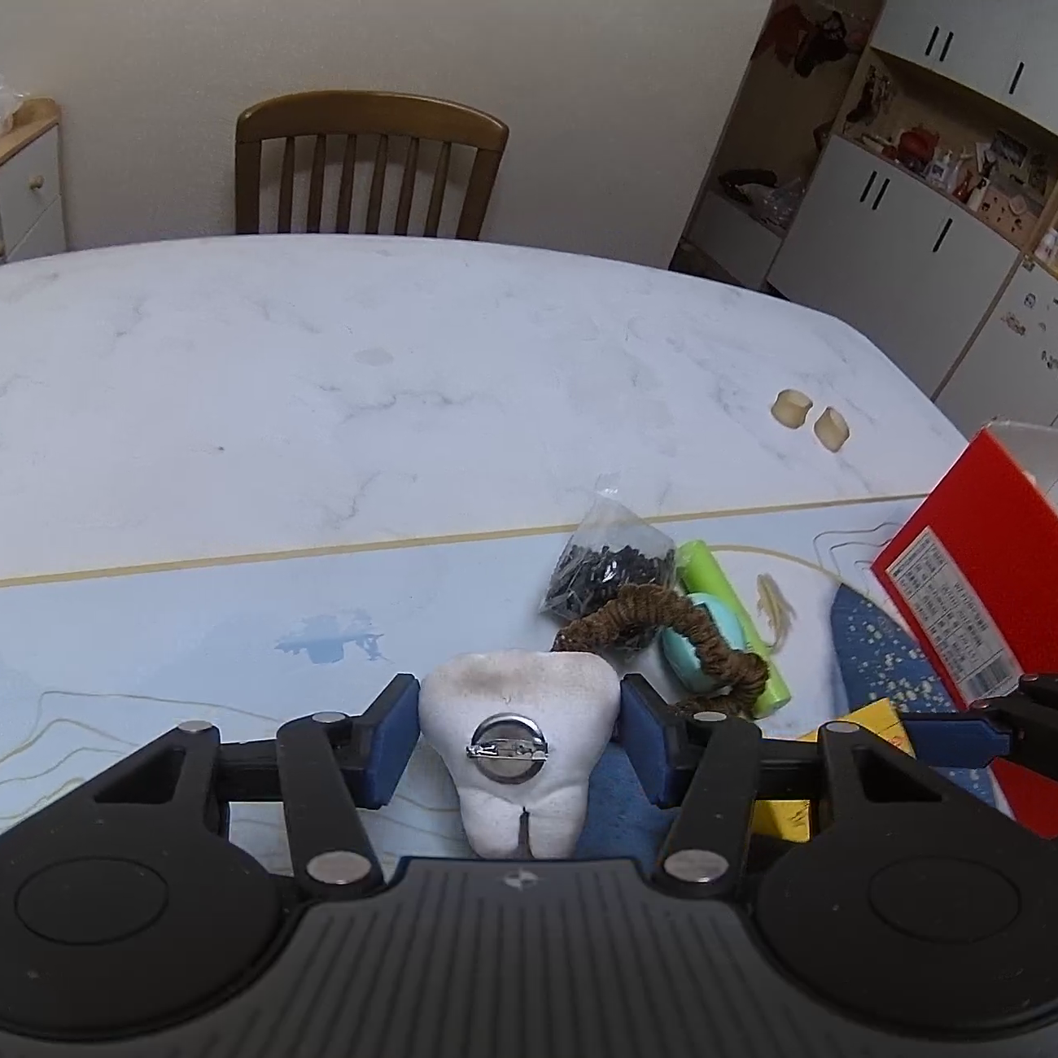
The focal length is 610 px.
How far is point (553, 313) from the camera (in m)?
0.396
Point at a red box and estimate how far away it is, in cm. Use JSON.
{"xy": [1024, 563], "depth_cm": 21.5}
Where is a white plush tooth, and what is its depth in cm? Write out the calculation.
Position in the image: (567, 696)
Endpoints: (440, 753), (600, 755)
Size in pixels = √((600 − 440)² + (755 − 753)²) = 160 px
Physical size ≈ 3.8 cm
Distance from the camera = focal length × physical size ÷ size in pixels = 610 × 3.8 ÷ 160 = 14.5 cm
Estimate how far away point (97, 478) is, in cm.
21.8
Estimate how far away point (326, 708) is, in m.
0.186
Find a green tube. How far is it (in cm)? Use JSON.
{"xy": [698, 570], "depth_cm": 24.9}
